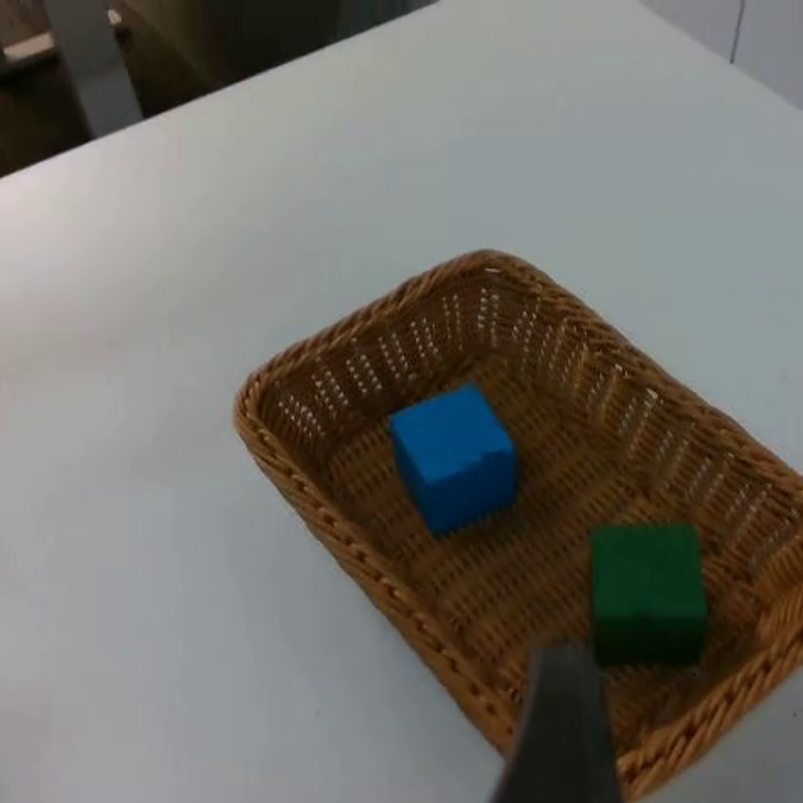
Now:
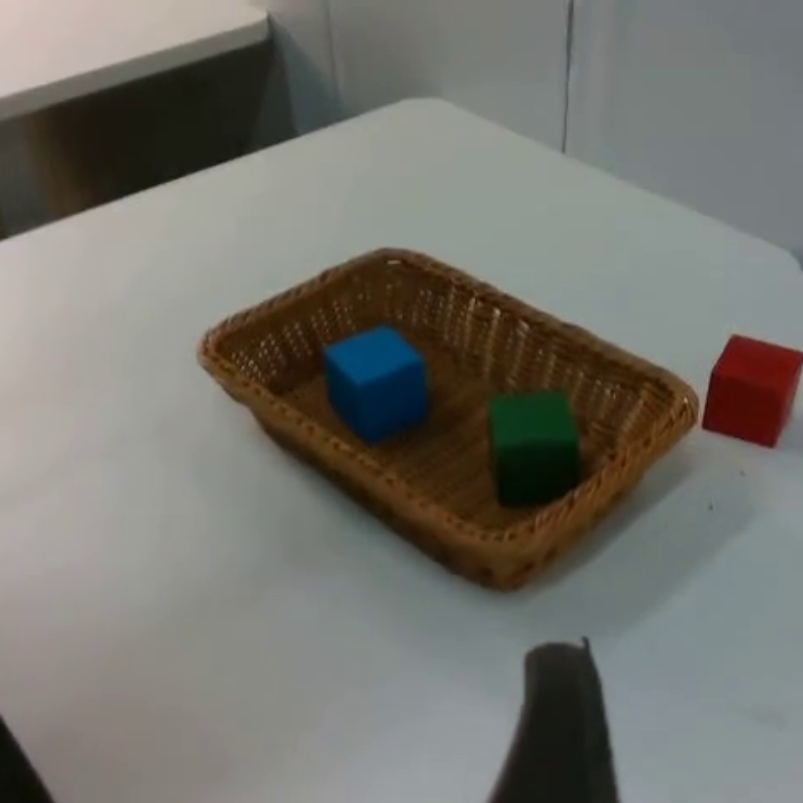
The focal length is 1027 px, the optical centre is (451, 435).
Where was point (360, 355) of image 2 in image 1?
[435, 433]
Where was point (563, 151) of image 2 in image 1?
[733, 61]
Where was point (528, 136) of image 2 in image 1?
[688, 34]
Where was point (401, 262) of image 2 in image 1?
[501, 273]
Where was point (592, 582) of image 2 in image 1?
[703, 789]
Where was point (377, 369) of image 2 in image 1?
[454, 458]
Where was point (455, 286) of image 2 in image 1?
[566, 321]
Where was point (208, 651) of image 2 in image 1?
out of view
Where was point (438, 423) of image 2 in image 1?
[529, 510]
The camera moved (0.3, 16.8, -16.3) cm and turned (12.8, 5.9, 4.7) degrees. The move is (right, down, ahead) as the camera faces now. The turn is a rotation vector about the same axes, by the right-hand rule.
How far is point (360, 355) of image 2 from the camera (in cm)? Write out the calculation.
In image 1: (435, 433)
Lens distortion: small
Without the rotation = (435, 433) rotated by (-12.8, -5.9, -4.7) degrees = (336, 673)
Shift in y = 673 − 355 = 318 px
Pixels from centre = 673 − 435 = 238 px
Depth = (focal length × move down − pixels from centre × move ahead) ÷ shift = (1027 × 16.8 − 238 × (-16.3)) ÷ 318 = (17253.6 − (-3879.4)) ÷ 318 = 21133 ÷ 318 = 66.5 cm
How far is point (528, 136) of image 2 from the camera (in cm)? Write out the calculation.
In image 1: (688, 34)
Lens distortion: small
Without the rotation = (688, 34) rotated by (-12.8, -5.9, -4.7) degrees = (546, 273)
Shift in y = 273 − 136 = 137 px
Pixels from centre = 273 − 435 = -162 px
Depth = (focal length × move down − pixels from centre × move ahead) ÷ shift = (1027 × 16.8 − (-162) × (-16.3)) ÷ 137 = (17253.6 − 2640.6) ÷ 137 = 14613 ÷ 137 = 106.7 cm
